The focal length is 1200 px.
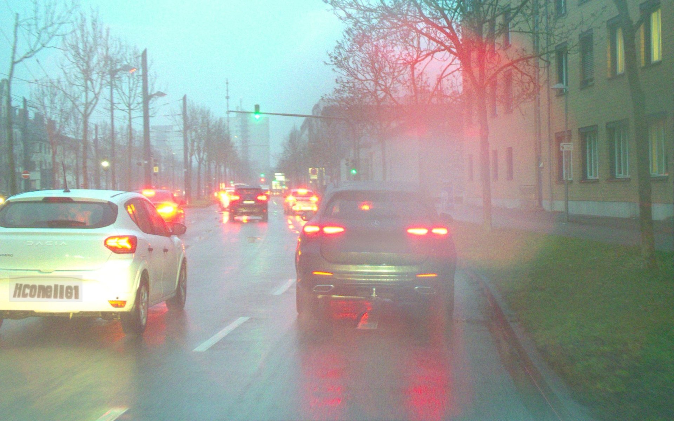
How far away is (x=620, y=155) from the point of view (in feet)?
139

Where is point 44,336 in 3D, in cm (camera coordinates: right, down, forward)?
(-273, 122, 1129)

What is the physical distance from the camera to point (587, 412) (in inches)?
304

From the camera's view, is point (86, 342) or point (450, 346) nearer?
point (86, 342)

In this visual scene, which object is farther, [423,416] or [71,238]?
[423,416]

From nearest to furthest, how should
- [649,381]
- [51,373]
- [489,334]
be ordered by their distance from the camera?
[649,381]
[51,373]
[489,334]

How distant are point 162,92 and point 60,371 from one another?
4641 cm

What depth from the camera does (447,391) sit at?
13.0 meters

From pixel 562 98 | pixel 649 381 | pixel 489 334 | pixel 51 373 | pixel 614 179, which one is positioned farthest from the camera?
pixel 562 98

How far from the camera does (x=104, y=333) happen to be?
36.9 ft

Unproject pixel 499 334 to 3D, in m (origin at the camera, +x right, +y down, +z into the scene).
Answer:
(1.78, 1.38, 13.04)

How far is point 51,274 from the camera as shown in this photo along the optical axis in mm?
11203

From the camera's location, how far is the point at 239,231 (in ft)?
42.7

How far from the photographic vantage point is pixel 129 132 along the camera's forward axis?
11479mm

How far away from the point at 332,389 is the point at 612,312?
311 cm

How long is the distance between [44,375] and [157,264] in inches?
57.2

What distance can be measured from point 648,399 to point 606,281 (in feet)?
26.8

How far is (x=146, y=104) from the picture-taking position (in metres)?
56.9

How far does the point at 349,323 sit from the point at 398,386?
2.81ft

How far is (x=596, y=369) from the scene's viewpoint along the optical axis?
30.2 ft

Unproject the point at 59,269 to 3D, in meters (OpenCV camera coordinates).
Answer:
(-2.56, 0.59, 11.20)

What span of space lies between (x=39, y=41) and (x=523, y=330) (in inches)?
811

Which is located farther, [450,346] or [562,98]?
[562,98]
